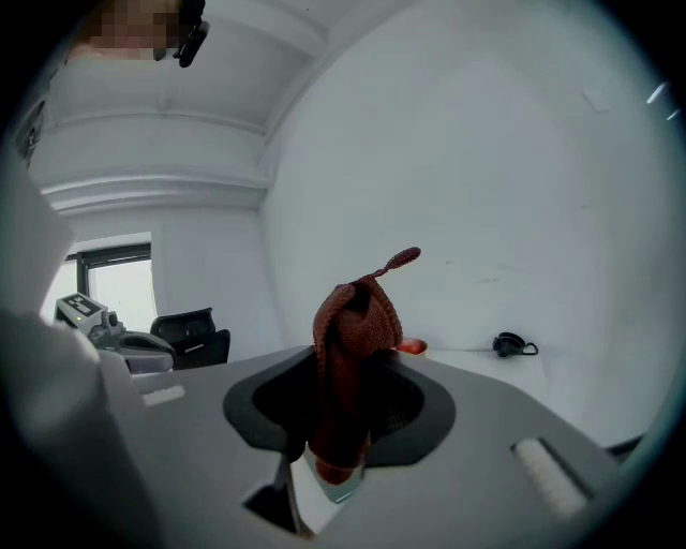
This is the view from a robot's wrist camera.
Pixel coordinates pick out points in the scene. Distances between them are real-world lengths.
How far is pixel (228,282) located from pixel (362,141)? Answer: ~147.9 cm
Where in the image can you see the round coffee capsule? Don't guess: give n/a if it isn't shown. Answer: n/a
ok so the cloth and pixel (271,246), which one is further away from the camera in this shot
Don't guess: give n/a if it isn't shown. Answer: pixel (271,246)
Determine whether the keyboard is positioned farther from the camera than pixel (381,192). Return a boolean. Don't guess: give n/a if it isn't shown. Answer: n/a
